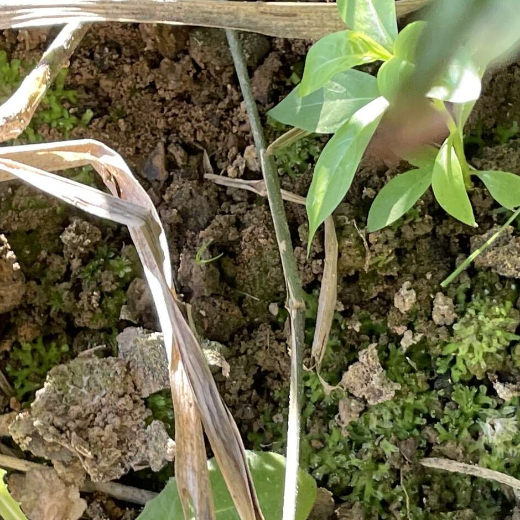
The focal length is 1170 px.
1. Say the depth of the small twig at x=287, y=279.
~0.234 metres.
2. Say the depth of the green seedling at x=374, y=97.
~0.216 metres.
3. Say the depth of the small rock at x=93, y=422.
~0.237 metres.
